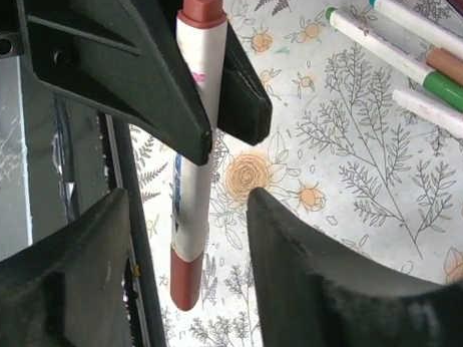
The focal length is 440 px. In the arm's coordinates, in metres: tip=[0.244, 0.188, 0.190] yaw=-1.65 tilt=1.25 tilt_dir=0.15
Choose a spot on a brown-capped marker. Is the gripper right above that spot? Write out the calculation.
Brown-capped marker: at (194, 200)
Spot straight below the gripper: (187, 197)
Gap right in the image ≈ 0.008 m
Gap up in the image ≈ -0.002 m
Image right, in the arm's axes = (cos(yaw), sin(yaw)) = (cos(-1.65), sin(-1.65)) = (-0.079, -0.997)
Image up, in the arm's axes = (-sin(yaw), cos(yaw)) = (0.997, -0.079)
Move = gap right × image right + gap up × image up = 0.008 × (-0.079, -0.997) + (-0.002) × (0.997, -0.079) = (-0.003, -0.008) m
Target = tip + move = (0.244, 0.188) + (-0.003, -0.008) = (0.241, 0.180) m
Distance to move = √((-0.003)² + (-0.008)²) = 0.009 m
Lined up (within 0.02 m)? 0.009 < 0.02, so yes
